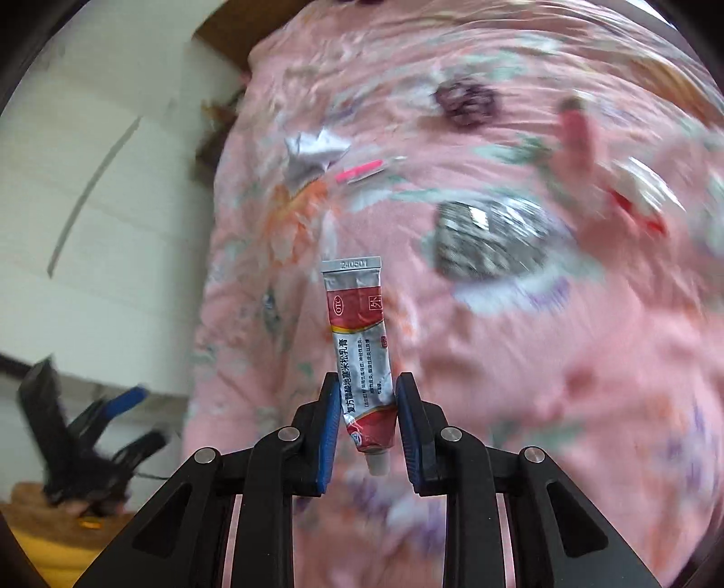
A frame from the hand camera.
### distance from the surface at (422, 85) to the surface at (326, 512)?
Close to 508 millimetres.

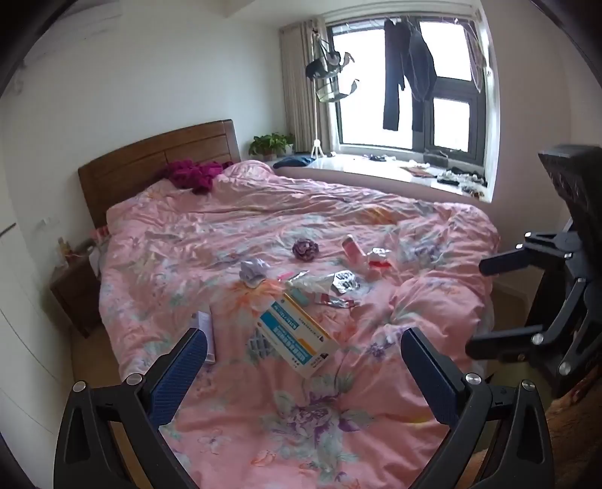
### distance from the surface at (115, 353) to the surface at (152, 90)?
Close to 1964 millimetres.

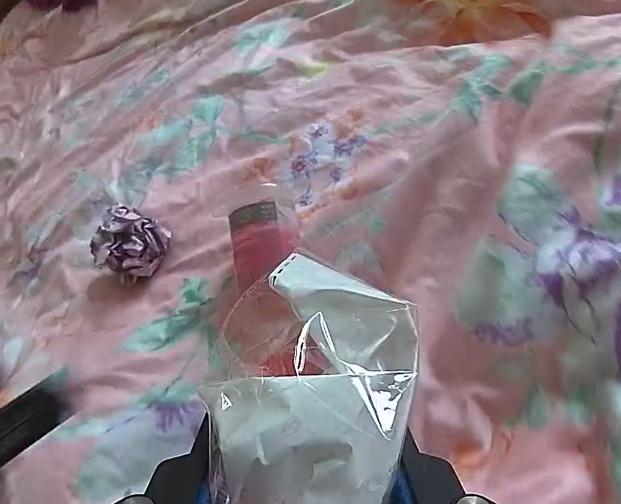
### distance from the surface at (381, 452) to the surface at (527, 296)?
Close to 179 millimetres.

